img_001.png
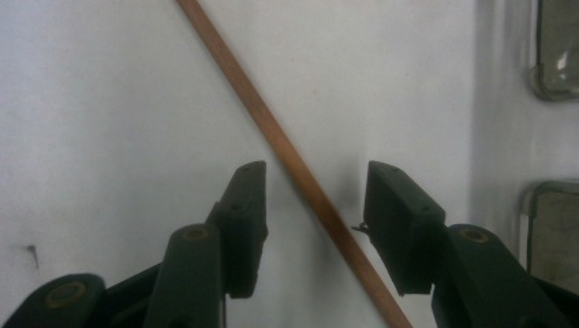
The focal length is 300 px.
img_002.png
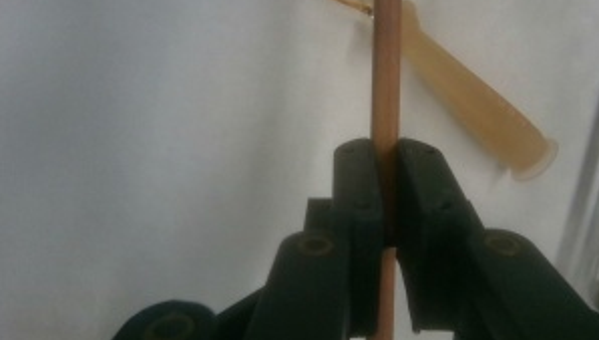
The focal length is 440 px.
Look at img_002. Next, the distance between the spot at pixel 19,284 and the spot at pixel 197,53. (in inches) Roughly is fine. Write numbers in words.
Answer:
Four inches.
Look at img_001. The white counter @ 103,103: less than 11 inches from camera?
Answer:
Yes.
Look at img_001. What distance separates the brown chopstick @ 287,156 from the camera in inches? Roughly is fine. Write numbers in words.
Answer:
Five inches.
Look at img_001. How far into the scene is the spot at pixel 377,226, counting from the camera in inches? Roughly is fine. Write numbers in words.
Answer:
Three inches.
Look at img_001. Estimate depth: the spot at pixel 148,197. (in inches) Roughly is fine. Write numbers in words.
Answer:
Five inches.
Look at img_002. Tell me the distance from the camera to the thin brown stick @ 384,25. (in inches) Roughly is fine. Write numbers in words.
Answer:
Three inches.
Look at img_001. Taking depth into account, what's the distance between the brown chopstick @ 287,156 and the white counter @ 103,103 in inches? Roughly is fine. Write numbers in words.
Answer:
Three inches.
